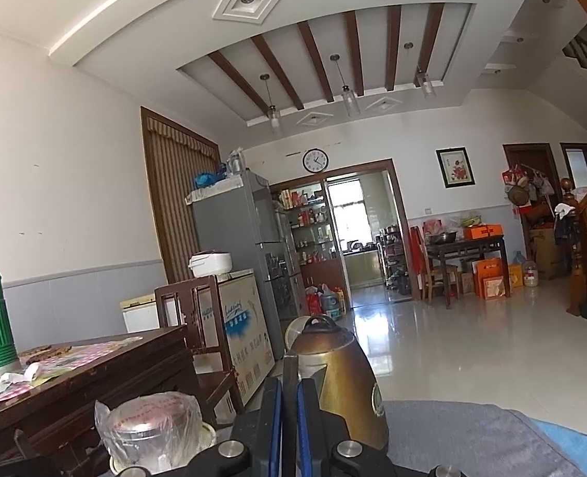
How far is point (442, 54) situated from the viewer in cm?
295.3

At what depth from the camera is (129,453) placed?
12.30 inches

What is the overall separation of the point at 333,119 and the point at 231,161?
2104mm

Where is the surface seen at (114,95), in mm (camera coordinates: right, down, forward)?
(-1518, -1348, 2293)

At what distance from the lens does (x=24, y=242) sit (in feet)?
4.17

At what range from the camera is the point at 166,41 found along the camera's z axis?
2.04 m

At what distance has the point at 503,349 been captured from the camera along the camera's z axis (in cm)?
192.3

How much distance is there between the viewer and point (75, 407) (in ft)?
1.46

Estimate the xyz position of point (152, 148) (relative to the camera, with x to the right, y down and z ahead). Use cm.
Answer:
(-130.1, -90.3, 273.7)

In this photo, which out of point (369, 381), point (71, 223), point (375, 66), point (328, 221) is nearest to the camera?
point (369, 381)

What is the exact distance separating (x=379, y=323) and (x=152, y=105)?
3.41 metres

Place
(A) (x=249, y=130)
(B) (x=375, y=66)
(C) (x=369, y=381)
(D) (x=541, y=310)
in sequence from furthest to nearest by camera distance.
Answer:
(A) (x=249, y=130) → (B) (x=375, y=66) → (D) (x=541, y=310) → (C) (x=369, y=381)

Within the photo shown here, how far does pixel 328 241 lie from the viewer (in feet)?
15.70

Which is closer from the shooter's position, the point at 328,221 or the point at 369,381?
the point at 369,381

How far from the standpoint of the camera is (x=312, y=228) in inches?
190.33

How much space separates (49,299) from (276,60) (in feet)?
8.94

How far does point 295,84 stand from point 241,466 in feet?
12.69

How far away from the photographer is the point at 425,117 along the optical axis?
14.323ft

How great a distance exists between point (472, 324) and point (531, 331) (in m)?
0.68

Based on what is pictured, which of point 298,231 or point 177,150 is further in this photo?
point 298,231

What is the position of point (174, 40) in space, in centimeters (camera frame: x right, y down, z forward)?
(-89.8, -163.4, 206.7)

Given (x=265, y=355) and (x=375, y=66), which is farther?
(x=375, y=66)

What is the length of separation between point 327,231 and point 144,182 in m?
2.91
